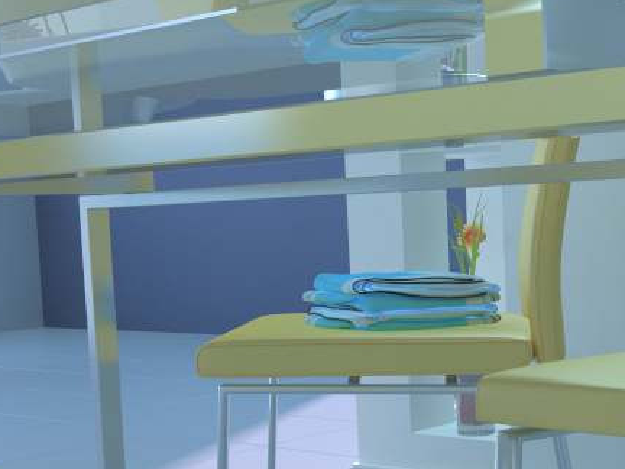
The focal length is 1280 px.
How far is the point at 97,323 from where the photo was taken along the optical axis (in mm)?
1555

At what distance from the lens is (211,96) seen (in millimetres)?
642

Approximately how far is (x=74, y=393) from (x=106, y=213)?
2598 mm

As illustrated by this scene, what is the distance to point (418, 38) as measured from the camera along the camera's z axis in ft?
1.50

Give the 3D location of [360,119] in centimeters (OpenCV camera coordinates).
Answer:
(2, -4, 40)

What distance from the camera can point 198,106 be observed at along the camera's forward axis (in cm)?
70

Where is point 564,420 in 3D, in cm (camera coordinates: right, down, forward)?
(20, 15, 99)

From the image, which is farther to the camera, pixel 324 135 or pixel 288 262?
pixel 288 262

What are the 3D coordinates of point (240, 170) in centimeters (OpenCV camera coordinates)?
(-31, -28, 575)

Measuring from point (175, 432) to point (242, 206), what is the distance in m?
2.64

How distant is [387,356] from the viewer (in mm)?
1455

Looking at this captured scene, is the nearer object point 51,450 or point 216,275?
point 51,450

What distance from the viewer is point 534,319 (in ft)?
4.74

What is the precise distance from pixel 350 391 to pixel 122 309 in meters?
5.03

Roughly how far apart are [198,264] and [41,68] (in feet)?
18.0

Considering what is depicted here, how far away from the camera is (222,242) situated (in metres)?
5.86

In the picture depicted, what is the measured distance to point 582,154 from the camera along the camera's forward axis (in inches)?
78.2

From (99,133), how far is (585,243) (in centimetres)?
158

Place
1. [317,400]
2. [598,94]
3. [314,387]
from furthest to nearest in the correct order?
[317,400] > [314,387] > [598,94]

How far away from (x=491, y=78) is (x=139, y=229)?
597 centimetres

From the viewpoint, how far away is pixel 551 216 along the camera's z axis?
1440mm

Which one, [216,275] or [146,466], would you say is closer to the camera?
[146,466]

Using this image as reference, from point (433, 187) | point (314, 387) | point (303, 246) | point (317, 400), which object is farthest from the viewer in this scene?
point (303, 246)
